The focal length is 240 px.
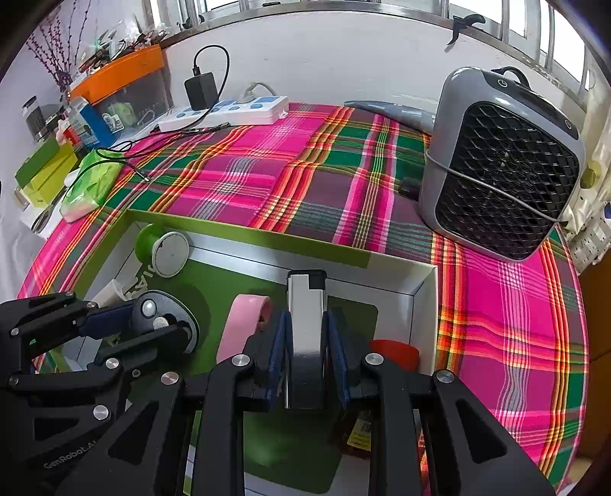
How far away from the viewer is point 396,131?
275mm

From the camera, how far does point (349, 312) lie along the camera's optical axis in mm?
134

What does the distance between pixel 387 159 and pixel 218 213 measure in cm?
18.2

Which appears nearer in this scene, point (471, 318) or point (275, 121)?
point (471, 318)

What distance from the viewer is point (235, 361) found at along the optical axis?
0.251 feet

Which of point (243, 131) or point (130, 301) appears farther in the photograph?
point (243, 131)

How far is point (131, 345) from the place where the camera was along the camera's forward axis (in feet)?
0.276

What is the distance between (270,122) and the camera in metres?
0.297

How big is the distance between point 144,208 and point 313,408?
0.244 m

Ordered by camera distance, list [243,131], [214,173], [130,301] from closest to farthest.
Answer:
[130,301] < [214,173] < [243,131]

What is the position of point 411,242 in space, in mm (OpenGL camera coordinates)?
(80, 10, -161)

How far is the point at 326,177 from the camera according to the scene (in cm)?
20.1

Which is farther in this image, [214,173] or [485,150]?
[214,173]

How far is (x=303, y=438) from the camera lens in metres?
0.094

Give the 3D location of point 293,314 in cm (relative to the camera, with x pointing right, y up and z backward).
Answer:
(-0.5, -3.0, -11.9)

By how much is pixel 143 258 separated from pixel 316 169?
0.167 metres

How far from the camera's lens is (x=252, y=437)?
0.312ft

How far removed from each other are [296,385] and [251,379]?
0.126 feet

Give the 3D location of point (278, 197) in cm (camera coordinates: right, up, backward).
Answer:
(-2.2, 5.1, -20.0)

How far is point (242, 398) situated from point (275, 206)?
15.6 cm

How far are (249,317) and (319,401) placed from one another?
0.055 m

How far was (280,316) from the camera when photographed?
10.8 cm

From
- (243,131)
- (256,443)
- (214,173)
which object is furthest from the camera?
(243,131)
